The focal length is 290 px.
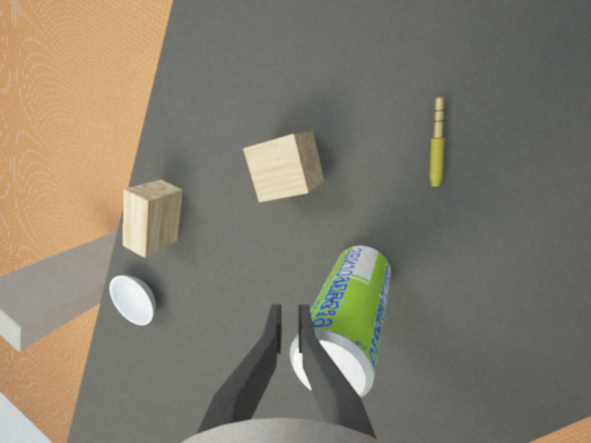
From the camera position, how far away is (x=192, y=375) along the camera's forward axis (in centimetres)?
46.7

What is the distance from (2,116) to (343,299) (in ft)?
7.399

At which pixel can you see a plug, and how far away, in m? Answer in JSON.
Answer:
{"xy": [438, 144], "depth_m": 0.222}

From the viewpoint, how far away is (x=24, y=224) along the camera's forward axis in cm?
187.9

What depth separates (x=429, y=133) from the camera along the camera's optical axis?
0.230 m

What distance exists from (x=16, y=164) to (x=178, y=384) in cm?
197.7

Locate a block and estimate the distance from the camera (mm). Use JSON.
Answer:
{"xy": [284, 166], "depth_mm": 234}

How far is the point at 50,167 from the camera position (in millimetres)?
1578

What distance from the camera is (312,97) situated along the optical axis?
0.254 metres

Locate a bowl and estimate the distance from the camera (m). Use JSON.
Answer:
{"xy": [133, 299], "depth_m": 0.450}

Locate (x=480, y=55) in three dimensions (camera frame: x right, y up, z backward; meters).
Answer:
(0.131, 0.117, -0.202)

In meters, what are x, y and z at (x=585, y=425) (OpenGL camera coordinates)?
(0.975, -0.683, -0.961)

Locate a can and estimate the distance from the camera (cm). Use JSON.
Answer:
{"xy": [351, 316], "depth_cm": 18.3}

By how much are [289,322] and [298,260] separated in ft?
0.291

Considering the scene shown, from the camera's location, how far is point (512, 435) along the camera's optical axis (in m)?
0.290

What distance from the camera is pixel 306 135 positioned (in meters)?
0.247

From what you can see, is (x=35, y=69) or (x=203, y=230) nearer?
(x=203, y=230)

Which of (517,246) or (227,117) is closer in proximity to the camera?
(517,246)

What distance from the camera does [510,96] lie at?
0.204 m

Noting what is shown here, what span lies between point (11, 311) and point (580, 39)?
147.7 centimetres

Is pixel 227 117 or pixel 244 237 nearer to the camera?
pixel 227 117
